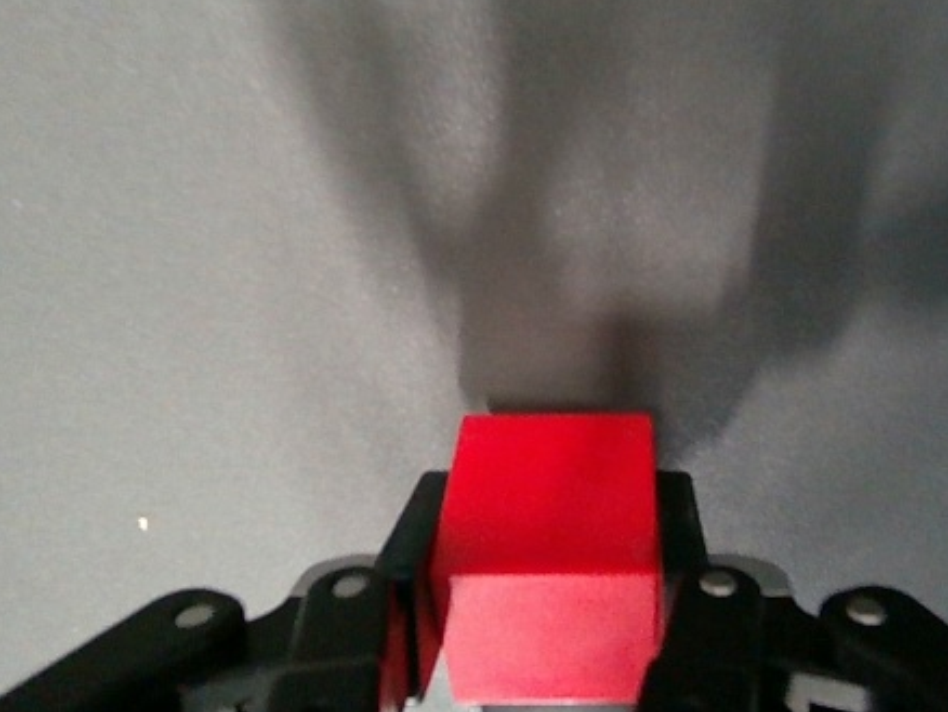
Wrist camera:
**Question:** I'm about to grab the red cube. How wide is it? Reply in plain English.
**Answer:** My estimate is 3.5cm.

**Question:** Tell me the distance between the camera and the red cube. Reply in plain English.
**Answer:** Estimated at 12.7cm.

